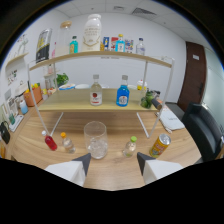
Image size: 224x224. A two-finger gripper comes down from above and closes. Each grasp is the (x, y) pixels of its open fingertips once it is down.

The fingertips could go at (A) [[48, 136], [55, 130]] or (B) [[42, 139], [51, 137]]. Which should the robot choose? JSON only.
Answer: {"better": "B", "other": "finger_hits_object"}

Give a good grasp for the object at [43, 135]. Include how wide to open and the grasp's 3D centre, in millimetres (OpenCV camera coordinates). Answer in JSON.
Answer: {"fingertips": [[43, 140], [50, 135]], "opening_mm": 40, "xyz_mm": [-247, 97, 252]}

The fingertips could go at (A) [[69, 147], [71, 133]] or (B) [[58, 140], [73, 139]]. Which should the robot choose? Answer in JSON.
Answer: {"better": "B", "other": "blocked"}

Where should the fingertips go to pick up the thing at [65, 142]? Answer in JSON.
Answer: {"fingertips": [[59, 140], [72, 141]]}

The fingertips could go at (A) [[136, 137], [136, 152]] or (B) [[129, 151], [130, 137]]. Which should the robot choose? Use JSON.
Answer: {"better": "B", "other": "blocked"}

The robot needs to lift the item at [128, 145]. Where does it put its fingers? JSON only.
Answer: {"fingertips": [[125, 139], [138, 147]]}

